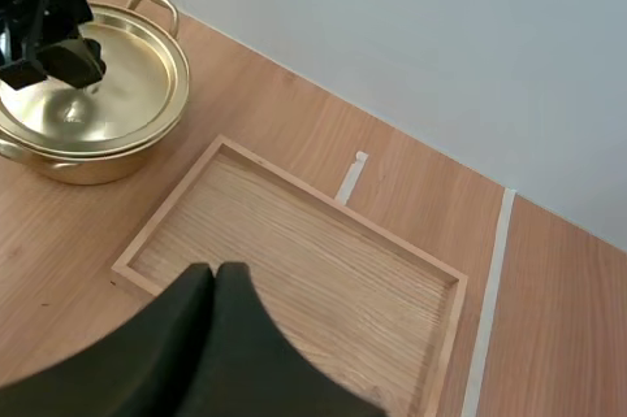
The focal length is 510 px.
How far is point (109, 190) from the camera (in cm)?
43.3
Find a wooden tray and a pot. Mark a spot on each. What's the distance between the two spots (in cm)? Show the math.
Wooden tray: at (366, 304), depth ~ 42.0 cm
Pot: at (91, 135), depth ~ 38.1 cm
Gap across the image ~ 25.6 cm
Depth gap = 42.0 - 38.1 = 3.9 cm
Straight-line distance = sqrt(gap across the image**2 + depth gap**2) = sqrt(25.6**2 + 3.9**2) = 25.9 cm
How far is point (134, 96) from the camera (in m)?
0.409
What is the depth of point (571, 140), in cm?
47.9
